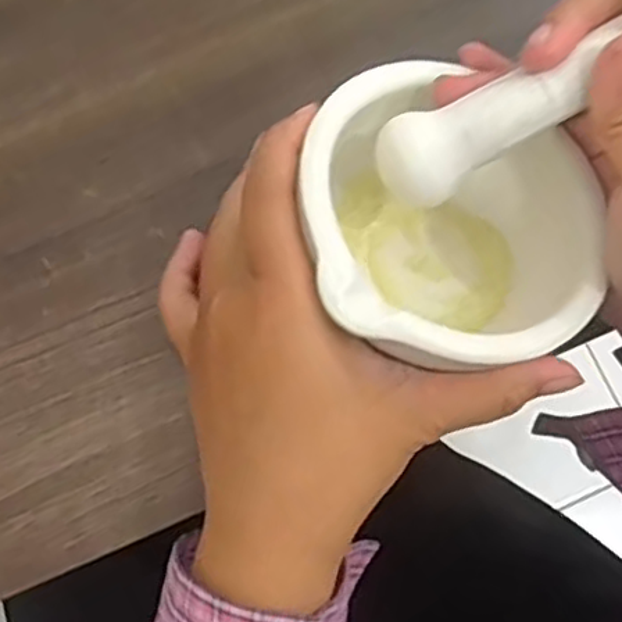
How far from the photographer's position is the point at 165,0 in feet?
1.00

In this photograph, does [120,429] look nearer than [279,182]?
No

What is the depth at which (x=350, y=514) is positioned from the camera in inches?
8.57

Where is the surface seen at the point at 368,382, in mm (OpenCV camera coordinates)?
(16, 20, 221)

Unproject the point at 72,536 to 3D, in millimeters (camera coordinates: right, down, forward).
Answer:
(-78, 74, 259)

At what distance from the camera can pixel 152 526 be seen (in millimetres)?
260

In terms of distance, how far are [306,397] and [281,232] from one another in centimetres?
4.6

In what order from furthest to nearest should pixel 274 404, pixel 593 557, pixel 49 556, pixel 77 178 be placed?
pixel 593 557, pixel 77 178, pixel 49 556, pixel 274 404

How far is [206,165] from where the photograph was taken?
0.29 metres

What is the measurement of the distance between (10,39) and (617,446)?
0.894 feet

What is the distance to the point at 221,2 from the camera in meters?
0.30

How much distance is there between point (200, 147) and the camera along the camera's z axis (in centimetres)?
29.2

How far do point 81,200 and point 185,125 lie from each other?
0.05 meters

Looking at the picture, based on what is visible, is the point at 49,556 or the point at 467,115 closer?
the point at 467,115

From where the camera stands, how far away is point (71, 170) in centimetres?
28.8

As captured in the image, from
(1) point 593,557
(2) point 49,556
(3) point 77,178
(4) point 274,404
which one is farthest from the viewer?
(1) point 593,557

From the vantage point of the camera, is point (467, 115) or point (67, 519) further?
point (67, 519)

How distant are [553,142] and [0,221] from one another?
0.19m

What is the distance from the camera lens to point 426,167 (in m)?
0.23

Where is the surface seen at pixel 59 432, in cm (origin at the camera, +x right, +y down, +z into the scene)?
(-8.4, 4.1, 26.4)

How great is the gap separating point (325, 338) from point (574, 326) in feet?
0.24

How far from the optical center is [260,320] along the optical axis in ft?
0.70

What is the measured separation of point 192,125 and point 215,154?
15mm
